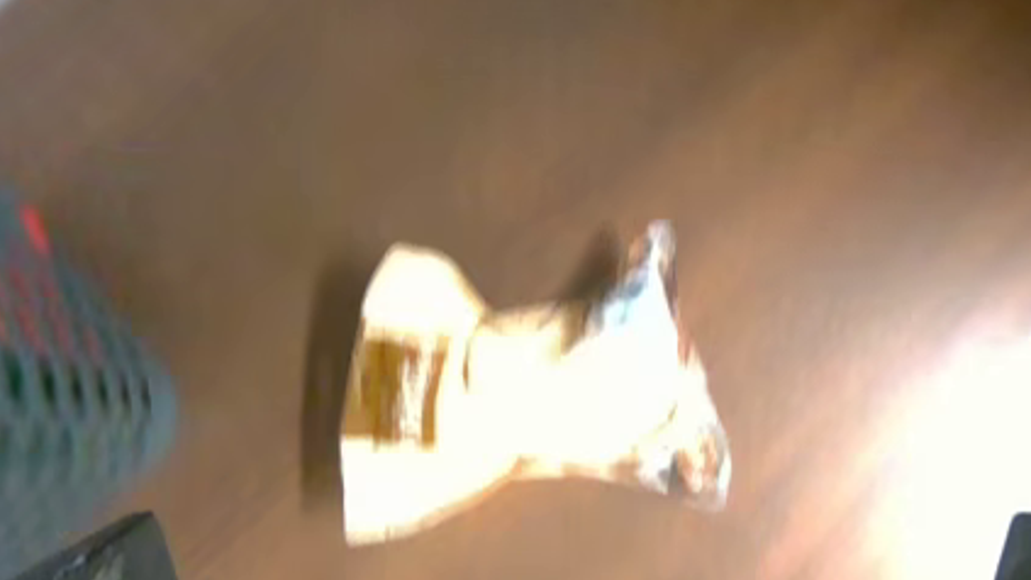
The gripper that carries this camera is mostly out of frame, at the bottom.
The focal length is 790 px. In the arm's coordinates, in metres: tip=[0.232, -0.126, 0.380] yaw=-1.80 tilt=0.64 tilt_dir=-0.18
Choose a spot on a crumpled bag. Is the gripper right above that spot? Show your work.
Crumpled bag: pixel (527, 396)
Spot straight below the gripper: (618, 462)
Error right in the image ≈ -0.052 m
Error up in the image ≈ 0.037 m
Image right, in the arm's axes = (cos(yaw), sin(yaw)) = (cos(-1.80), sin(-1.80)) = (-0.227, -0.974)
Image up, in the arm's axes = (-sin(yaw), cos(yaw)) = (0.974, -0.227)
Move = error right × image right + error up × image up = -0.052 × (-0.227, -0.974) + 0.037 × (0.974, -0.227) = (0.048, 0.042) m
New position = tip + move = (0.232, -0.126) + (0.048, 0.042) = (0.280, -0.084) m
Distance to move = √(0.048² + 0.042²) = 0.064 m
Lined up (within 0.02 m)? 0.064 ≥ 0.02, so no
